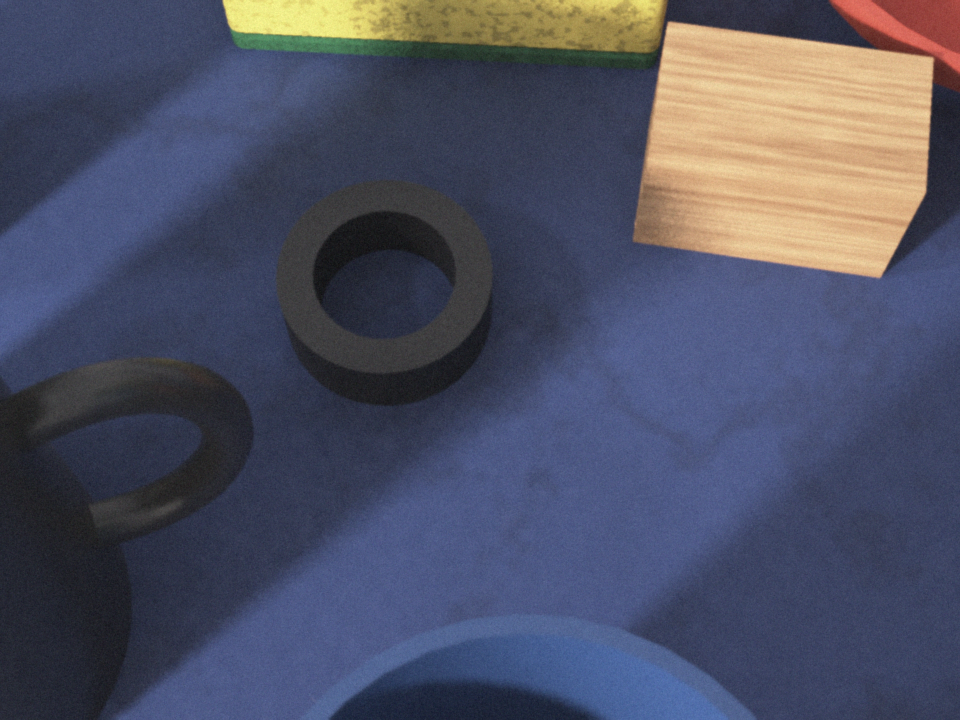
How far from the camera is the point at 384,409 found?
34.4 cm

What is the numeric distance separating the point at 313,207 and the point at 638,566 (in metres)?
0.11

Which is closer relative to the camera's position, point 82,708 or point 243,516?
point 82,708

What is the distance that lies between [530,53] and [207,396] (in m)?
0.15

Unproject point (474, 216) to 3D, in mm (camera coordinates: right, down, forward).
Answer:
(-1, -35, 364)

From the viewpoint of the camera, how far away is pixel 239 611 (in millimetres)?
325

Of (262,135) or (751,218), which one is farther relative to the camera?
(262,135)

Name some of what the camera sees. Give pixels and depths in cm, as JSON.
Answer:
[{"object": "block", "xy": [784, 149], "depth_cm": 32.5}]

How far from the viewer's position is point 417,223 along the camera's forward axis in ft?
1.13

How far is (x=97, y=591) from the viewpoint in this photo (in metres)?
0.30

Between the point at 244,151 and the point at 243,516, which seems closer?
the point at 243,516

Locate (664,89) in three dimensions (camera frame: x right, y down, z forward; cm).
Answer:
(4.0, -5.9, 33.1)

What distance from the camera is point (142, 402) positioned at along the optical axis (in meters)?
0.26

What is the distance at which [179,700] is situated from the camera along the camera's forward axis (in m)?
0.32

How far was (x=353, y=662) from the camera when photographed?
32.1cm

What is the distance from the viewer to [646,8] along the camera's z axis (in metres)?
0.36

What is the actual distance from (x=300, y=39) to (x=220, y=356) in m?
0.09

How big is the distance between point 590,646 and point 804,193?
0.14 meters
